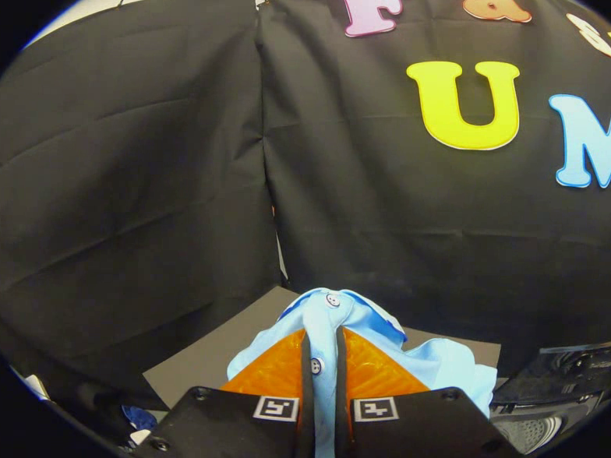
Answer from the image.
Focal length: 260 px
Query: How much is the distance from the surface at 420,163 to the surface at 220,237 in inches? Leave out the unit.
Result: 24.8
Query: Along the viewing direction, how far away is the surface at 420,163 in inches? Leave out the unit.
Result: 24.7
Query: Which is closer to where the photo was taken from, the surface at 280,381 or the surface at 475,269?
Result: surface at 280,381
